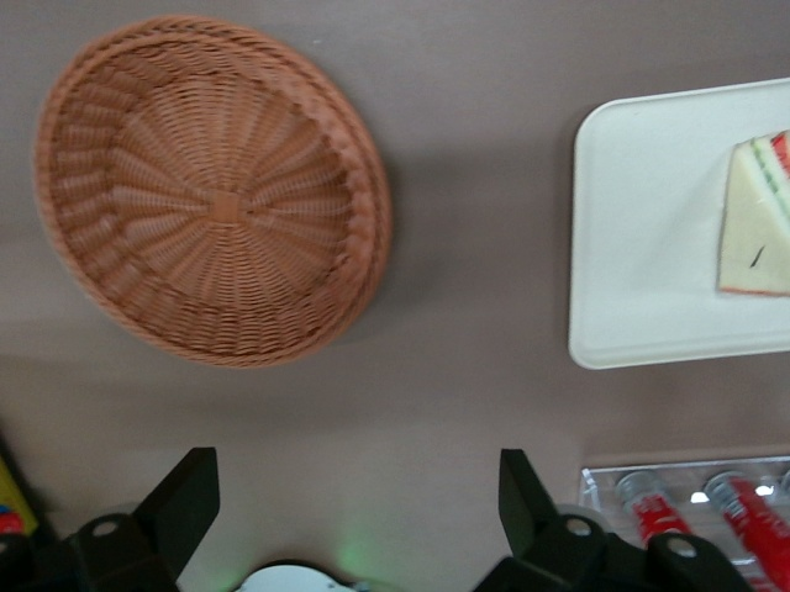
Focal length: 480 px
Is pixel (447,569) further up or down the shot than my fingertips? In the shot, pixel (447,569) appears further down.
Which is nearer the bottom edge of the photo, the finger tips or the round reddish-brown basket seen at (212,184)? The finger tips are closer to the bottom edge than the round reddish-brown basket seen at (212,184).
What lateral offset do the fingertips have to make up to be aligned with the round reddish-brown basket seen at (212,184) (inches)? Just about 6.0 inches to the left.
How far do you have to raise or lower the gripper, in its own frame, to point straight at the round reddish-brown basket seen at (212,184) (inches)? Move 4.4 inches up.
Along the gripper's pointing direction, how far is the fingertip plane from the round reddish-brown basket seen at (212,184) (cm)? Around 28.6 centimetres forward.
